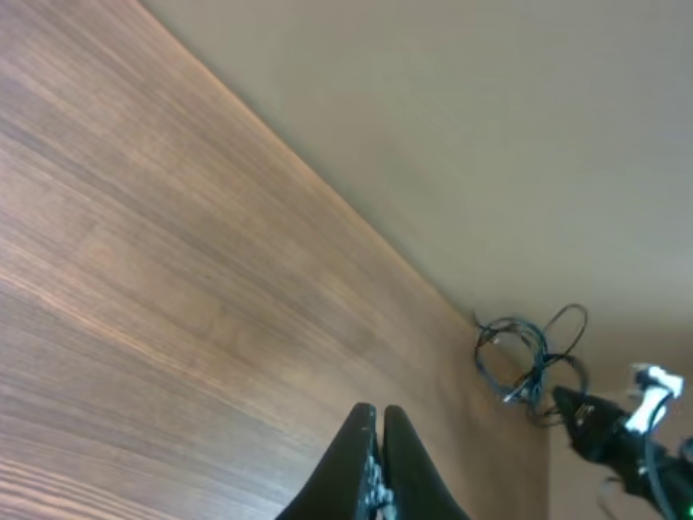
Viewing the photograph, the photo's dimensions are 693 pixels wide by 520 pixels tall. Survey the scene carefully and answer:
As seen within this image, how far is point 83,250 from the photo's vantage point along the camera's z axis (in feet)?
1.59

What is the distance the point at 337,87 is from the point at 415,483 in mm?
636

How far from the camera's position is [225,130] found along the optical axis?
652mm

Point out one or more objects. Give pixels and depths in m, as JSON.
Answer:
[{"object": "plain beige wall", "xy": [571, 145], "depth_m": 0.603}]

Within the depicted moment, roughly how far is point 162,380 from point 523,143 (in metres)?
0.53

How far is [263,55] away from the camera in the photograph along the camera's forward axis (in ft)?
2.08

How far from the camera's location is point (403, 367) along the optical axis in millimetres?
803

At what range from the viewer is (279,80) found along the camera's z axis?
0.66 m

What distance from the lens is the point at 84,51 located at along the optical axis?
53.6cm

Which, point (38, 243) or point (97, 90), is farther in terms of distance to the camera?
point (97, 90)

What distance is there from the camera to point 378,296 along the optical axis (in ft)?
2.64

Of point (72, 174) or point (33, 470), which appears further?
point (72, 174)

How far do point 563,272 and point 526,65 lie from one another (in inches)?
16.10

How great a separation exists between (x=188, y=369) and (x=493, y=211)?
501mm

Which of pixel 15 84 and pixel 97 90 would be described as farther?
pixel 97 90

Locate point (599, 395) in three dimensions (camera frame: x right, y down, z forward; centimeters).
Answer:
(63.9, 34.1, 112.7)

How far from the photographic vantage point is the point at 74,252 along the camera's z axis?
479 mm

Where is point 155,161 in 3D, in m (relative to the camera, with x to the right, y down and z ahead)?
(-0.222, -0.116, 0.565)
